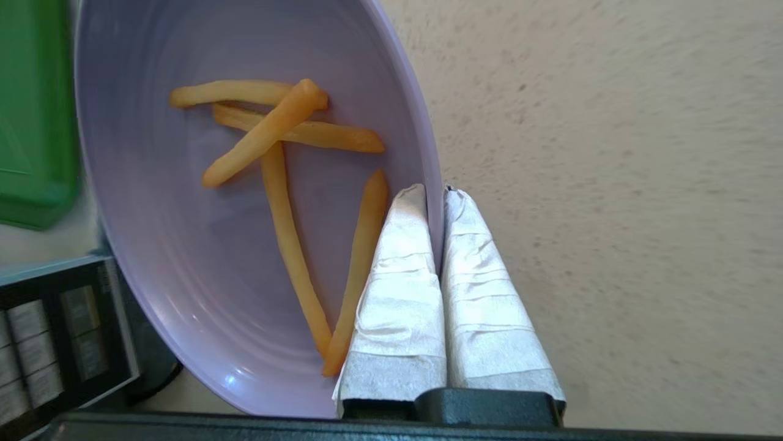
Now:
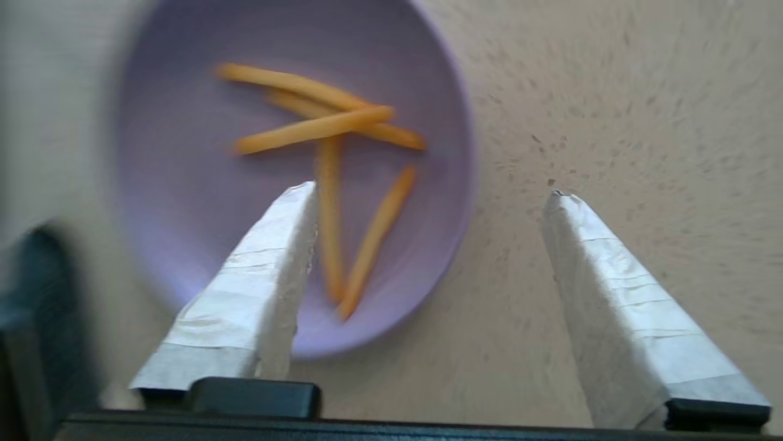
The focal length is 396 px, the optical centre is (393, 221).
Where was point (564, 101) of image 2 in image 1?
[525, 19]
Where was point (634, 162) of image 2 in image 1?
[589, 59]
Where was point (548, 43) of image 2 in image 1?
out of view
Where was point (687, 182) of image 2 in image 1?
[636, 70]
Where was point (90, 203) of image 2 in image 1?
hidden
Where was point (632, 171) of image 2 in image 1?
[589, 68]
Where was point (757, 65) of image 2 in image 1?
out of view
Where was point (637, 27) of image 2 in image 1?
out of view
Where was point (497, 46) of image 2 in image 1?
out of view
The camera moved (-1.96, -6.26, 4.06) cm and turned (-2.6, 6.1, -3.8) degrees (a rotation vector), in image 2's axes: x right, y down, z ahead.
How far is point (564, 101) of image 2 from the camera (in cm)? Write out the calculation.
Match in image 1: (525, 19)
Lens distortion: small
Without the rotation = (525, 19) rotated by (2.6, -6.1, 3.8) degrees = (496, 10)
Disparity in y = 10 - 101 = -91 px
Pixels from centre = 10 - 221 = -211 px
Depth = (focal length * move down - pixels from centre * move ahead) / disparity = (396 * (-6.26) - (-211) * 4.06) / (-91) = (-2478.96 - (-856.66)) / (-91) = -1622.3 / (-91) = 17.8 cm
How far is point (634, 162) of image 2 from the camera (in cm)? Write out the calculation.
Match in image 1: (589, 59)
Lens distortion: small
Without the rotation = (589, 59) rotated by (2.6, -6.1, 3.8) degrees = (552, 58)
Disparity in y = 58 - 162 = -104 px
Pixels from centre = 58 - 221 = -163 px
Depth = (focal length * move down - pixels from centre * move ahead) / disparity = (396 * (-6.26) - (-163) * 4.06) / (-104) = (-2478.96 - (-661.78)) / (-104) = -1817.18 / (-104) = 17.5 cm
